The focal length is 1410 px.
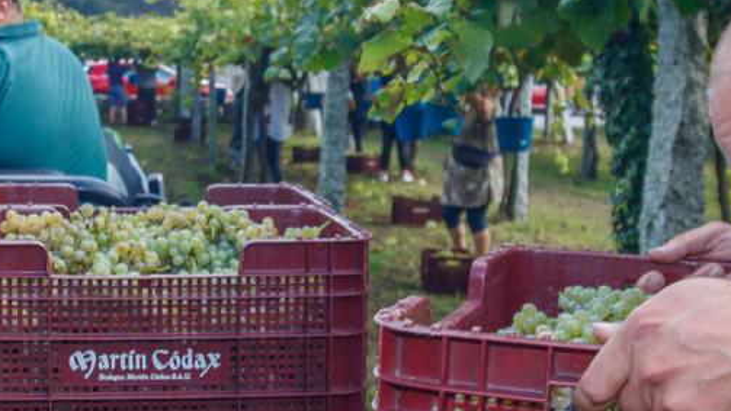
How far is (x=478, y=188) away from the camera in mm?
11888

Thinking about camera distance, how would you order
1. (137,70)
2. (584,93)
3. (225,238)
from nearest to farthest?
(225,238)
(584,93)
(137,70)

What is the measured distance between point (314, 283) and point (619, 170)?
5.51 metres

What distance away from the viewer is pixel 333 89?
13.6m

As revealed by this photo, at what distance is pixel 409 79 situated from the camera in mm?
4375

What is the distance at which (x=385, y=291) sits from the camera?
1104 cm

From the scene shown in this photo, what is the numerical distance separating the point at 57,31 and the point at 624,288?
30884 millimetres

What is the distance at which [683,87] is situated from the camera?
19.2 ft

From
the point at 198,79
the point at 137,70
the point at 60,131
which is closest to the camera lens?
the point at 60,131

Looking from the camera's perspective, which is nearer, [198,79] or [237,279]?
[237,279]

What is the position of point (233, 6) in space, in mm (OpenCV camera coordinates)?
(-1979, -2970, 21046)

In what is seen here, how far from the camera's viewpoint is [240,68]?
2207cm

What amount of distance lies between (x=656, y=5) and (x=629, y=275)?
3.17m

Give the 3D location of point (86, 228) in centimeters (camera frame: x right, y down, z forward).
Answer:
(-64, 5, 322)

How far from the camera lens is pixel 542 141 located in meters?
30.9

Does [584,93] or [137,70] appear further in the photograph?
[137,70]

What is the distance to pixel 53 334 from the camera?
2.83 m

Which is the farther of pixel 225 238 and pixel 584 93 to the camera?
pixel 584 93

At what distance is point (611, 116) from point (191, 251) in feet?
17.8

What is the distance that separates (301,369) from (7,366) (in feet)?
1.99

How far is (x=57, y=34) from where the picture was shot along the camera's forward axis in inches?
1288

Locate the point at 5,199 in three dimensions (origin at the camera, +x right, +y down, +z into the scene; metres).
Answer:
(-1.03, -0.02, 3.98)

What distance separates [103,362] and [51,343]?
11 cm
